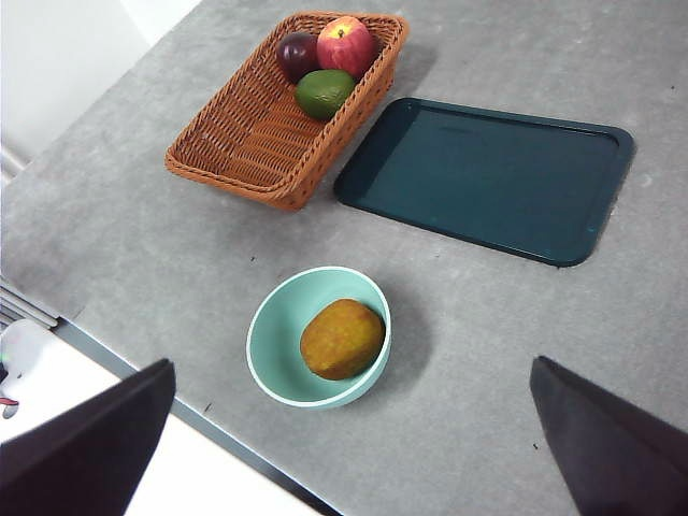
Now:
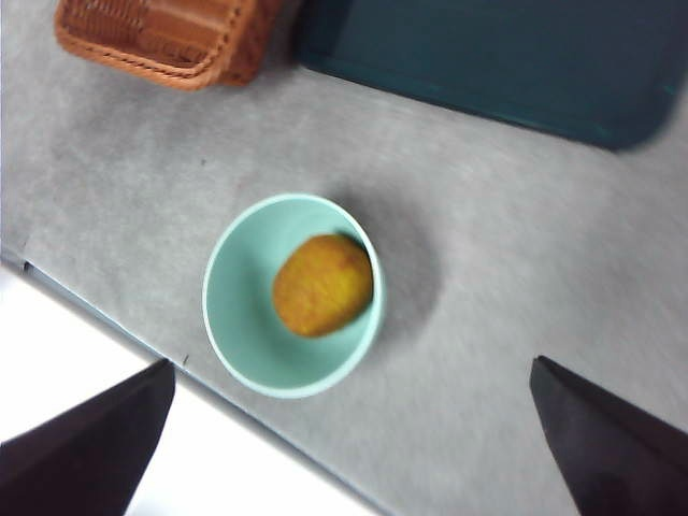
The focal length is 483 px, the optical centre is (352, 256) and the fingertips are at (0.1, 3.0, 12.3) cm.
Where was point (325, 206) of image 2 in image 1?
[354, 276]
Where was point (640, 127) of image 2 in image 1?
[573, 252]
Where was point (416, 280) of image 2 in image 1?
[412, 345]
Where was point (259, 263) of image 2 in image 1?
[291, 323]
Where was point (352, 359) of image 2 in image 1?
[358, 386]
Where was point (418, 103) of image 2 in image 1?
[421, 230]
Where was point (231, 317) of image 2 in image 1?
[265, 357]
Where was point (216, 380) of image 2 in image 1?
[232, 423]
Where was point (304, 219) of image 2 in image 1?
[333, 290]
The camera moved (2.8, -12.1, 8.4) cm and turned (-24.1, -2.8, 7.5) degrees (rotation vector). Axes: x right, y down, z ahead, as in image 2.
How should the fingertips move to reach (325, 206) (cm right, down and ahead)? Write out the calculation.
Same point in image 1: (354, 276)
Lens distortion: small
With the camera's turn undone = (354, 276) rotated by (24.1, 2.8, -7.5) degrees = (368, 62)
Disparity in y = 62 - 206 = -144 px
Pixels from centre = 62 - 256 = -194 px
Depth = (focal length · move down - pixels from centre · move ahead) / disparity = (483 · (-12.1) - (-194) · 8.4) / (-144) = (-5844.3 - (-1629.6)) / (-144) = -4214.7 / (-144) = 29.3 cm
Right of the camera = (x - centre x) · depth / focal length = (325 - 352) · 29.3 / 483 = -1.6 cm
Down from the camera = (y - centre y) · depth / focal length = (206 - 256) · 29.3 / 483 = -3.0 cm
From the fingertips = (right, down, depth) - fingertips = (-1.6, -3.0, 29.3) - (0.1, 3.0, 12.3) = (-1.7, -6.0, 17.0) cm
Would the fingertips close on that exact spot? no
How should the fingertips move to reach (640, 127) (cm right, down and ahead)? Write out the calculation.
Same point in image 1: (573, 252)
Lens distortion: small
With the camera's turn undone = (573, 252) rotated by (24.1, 2.8, -7.5) degrees = (613, -4)
Disparity in y = -4 - 127 = -131 px
Pixels from centre = -4 - 256 = -260 px
Depth = (focal length · move down - pixels from centre · move ahead) / disparity = (483 · (-12.1) - (-260) · 8.4) / (-131) = (-5844.3 - (-2184)) / (-131) = -3660.3 / (-131) = 27.9 cm
Right of the camera = (x - centre x) · depth / focal length = (640 - 352) · 27.9 / 483 = 16.6 cm
Down from the camera = (y - centre y) · depth / focal length = (127 - 256) · 27.9 / 483 = -7.5 cm
From the fingertips = (right, down, depth) - fingertips = (16.6, -7.5, 27.9) - (0.1, 3.0, 12.3) = (16.5, -10.5, 15.6) cm
Would the fingertips close on that exact spot? no
